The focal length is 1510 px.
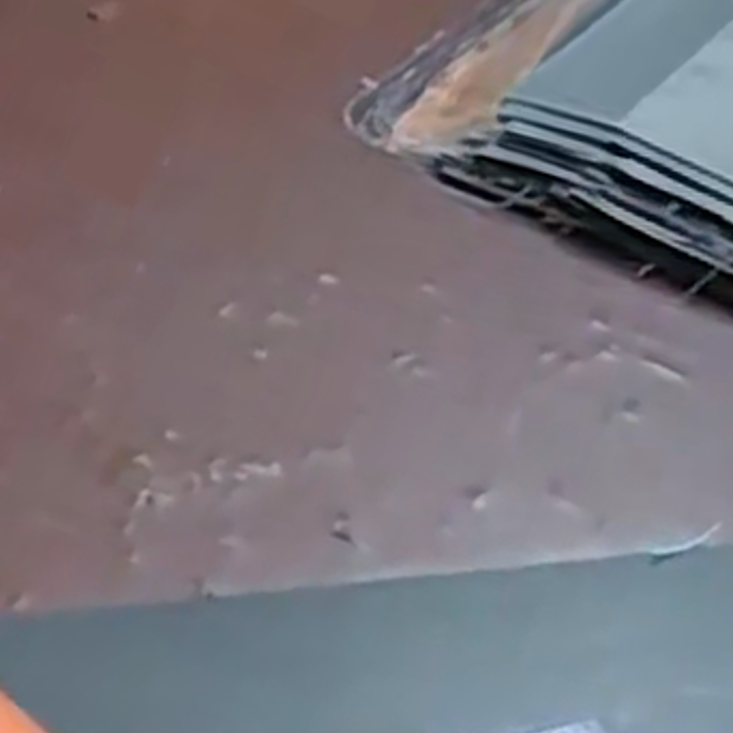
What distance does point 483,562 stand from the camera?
41.6cm

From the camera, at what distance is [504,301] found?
50.2 cm

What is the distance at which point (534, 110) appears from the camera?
0.55m

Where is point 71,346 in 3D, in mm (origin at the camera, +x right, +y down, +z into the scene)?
(-91, -6, 474)

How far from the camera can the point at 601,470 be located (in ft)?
1.45

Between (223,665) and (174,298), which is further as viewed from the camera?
(174,298)

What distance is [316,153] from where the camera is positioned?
0.56 meters

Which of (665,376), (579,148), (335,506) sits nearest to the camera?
(335,506)

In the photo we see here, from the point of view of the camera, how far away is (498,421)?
456mm

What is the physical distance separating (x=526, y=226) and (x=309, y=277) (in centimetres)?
8.2

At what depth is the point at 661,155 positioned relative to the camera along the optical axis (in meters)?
0.52

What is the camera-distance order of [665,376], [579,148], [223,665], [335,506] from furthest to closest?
1. [579,148]
2. [665,376]
3. [335,506]
4. [223,665]

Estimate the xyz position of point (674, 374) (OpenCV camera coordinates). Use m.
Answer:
(0.099, 0.002, 0.480)

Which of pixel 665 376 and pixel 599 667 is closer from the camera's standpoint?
pixel 599 667

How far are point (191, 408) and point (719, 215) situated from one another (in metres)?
0.19

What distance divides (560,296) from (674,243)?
4.3cm

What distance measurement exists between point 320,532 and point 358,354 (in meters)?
0.08

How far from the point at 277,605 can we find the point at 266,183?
0.653 feet

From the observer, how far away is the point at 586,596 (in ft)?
1.33

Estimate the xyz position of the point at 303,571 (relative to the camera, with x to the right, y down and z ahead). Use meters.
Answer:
(-0.017, 0.055, 0.410)

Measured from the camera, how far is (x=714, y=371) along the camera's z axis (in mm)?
481

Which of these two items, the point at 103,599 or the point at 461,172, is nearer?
the point at 103,599

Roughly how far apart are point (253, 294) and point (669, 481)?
14.9 cm
